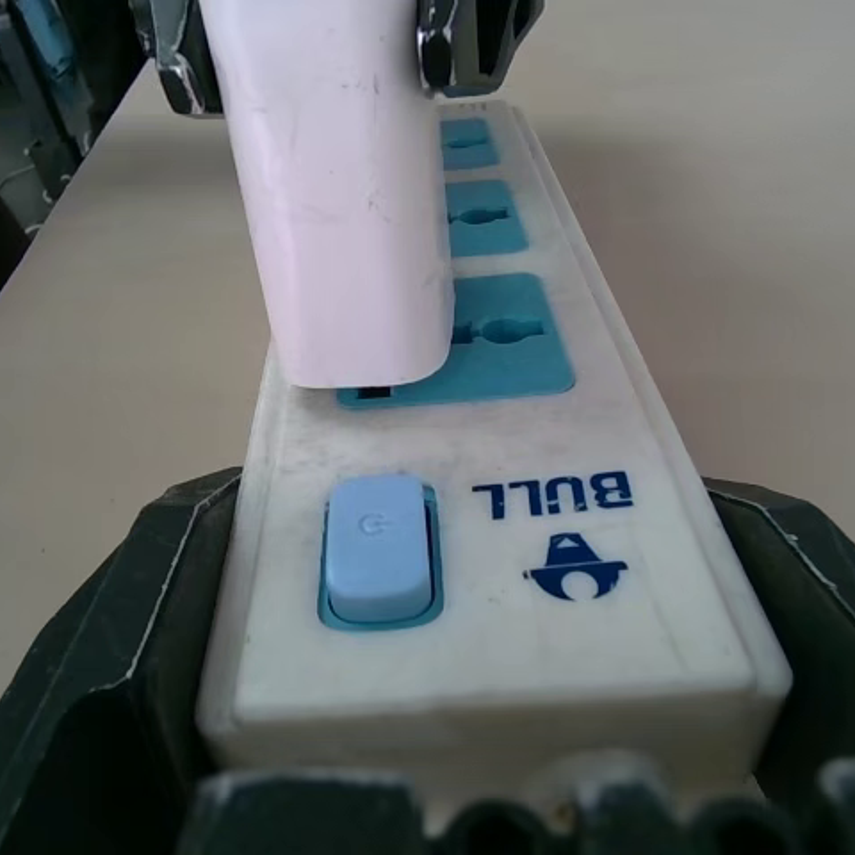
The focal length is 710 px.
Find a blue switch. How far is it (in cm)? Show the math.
Position in the image: (374, 545)
Edges: (325, 549), (430, 549)
Span in pixels = 430 − 325 = 105 px
Actual span ≈ 1.1 cm
Depth = focal length × actual span ÷ span in pixels = 710 × 1.1 ÷ 105 = 7.4 cm
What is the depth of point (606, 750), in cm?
6.6
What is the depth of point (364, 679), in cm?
6.5
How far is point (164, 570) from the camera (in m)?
0.068
